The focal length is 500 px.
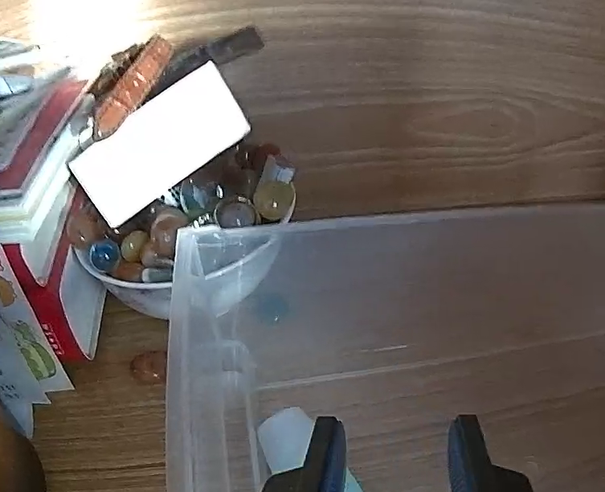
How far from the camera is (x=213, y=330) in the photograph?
0.195m

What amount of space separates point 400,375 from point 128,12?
223mm

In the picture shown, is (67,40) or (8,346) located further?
(67,40)

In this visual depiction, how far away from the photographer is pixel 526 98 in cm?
27.7

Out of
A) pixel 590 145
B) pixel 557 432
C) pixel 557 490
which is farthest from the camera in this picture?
pixel 590 145

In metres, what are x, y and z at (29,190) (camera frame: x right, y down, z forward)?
(-0.104, -0.024, 0.166)

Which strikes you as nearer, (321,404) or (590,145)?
(321,404)

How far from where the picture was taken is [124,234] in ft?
0.685

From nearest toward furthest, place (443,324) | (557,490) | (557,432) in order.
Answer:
1. (557,490)
2. (557,432)
3. (443,324)

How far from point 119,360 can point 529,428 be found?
0.195 meters

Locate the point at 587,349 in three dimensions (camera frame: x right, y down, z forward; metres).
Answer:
(0.143, 0.050, 0.216)

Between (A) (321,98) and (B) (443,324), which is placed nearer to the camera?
(B) (443,324)

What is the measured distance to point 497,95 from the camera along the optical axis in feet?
0.899

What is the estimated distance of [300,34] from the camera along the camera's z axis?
24.3 centimetres

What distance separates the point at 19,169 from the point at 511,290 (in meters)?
0.208

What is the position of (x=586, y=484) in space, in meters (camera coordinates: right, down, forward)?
(0.113, 0.097, 0.160)

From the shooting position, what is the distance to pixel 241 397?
19.5cm

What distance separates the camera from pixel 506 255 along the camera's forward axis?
0.193 m

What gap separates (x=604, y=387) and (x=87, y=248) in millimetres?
248

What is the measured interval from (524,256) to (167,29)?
0.205m

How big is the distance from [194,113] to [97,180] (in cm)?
4.8

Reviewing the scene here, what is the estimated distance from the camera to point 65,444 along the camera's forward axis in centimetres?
19.2

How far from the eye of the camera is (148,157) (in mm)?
193
